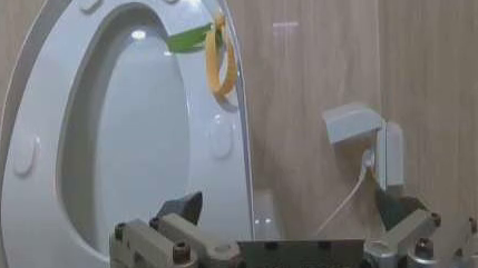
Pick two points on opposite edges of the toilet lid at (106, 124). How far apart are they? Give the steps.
Real size: about 36.4 cm
Edge pixels: (1, 131), (245, 115)
Size in pixels = sqrt((245 - 1)^2 + (131 - 115)^2) = 245 px
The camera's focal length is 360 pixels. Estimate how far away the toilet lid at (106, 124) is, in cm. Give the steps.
Distance = focal length * real size / size in pixels = 360 * 36.4 / 245 = 53.5 cm
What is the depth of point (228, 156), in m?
0.506
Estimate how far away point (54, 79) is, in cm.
54.9
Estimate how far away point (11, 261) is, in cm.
52.4
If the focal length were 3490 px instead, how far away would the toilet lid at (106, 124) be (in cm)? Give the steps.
Distance = focal length * real size / size in pixels = 3490 * 36.4 / 245 = 518.5 cm
